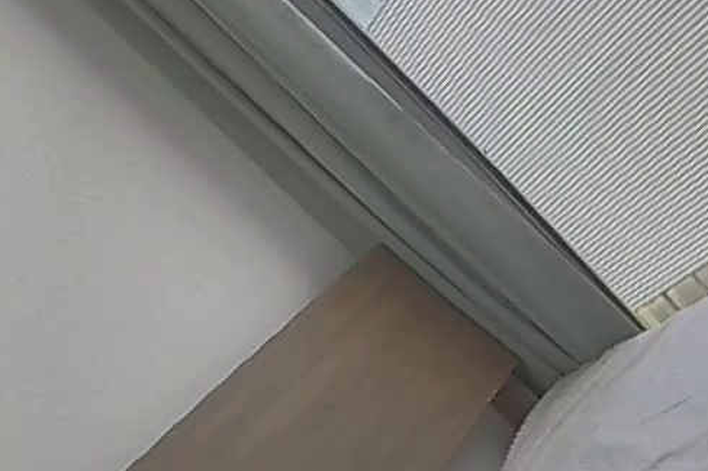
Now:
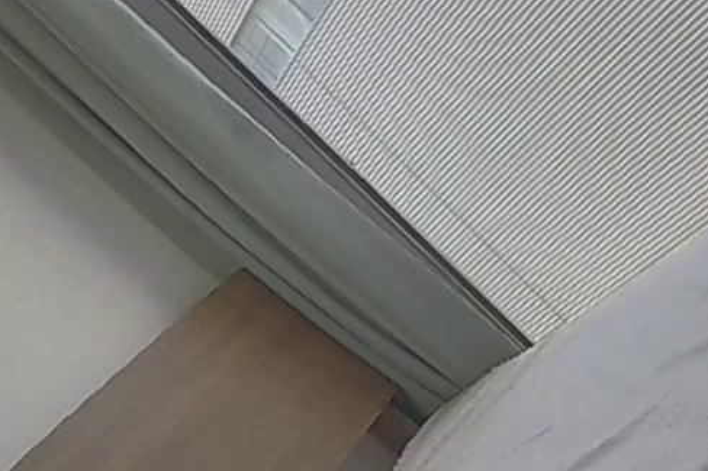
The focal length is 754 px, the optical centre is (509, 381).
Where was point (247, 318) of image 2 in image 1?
[385, 291]
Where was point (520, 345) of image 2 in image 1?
[634, 324]
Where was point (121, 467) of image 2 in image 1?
[279, 422]
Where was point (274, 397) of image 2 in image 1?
[412, 364]
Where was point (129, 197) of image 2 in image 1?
[273, 175]
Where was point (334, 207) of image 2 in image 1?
[475, 193]
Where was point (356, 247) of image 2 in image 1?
[494, 230]
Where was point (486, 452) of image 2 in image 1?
[622, 419]
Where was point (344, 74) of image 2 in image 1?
[487, 71]
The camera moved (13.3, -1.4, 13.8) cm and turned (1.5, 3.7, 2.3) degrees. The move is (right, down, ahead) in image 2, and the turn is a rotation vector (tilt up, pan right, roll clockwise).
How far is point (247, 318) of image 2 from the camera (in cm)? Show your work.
In image 1: (385, 291)
Lens distortion: too large to triangulate
Depth by eye ≈ 135.9 cm
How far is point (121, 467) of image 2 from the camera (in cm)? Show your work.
In image 1: (279, 422)
Lens distortion: too large to triangulate
Depth by eye ≈ 109.3 cm
